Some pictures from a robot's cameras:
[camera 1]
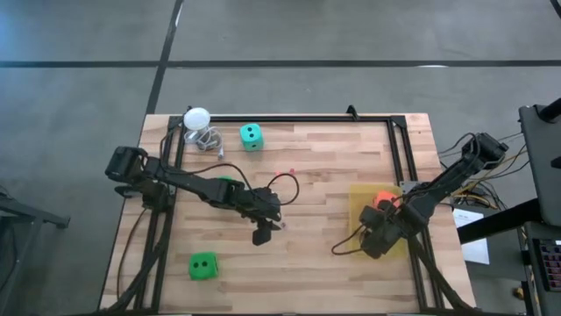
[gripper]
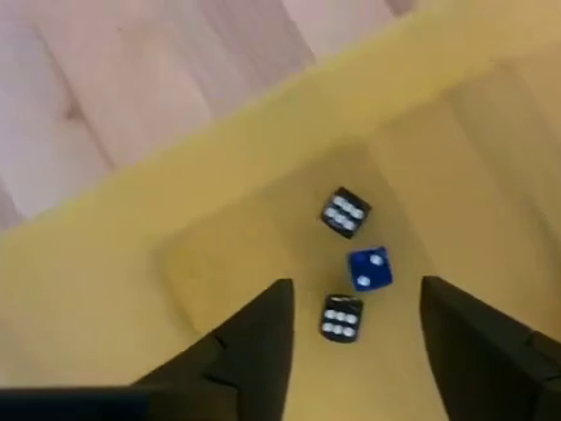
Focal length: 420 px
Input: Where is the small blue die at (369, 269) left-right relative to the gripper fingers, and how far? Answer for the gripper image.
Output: 4 millimeters right
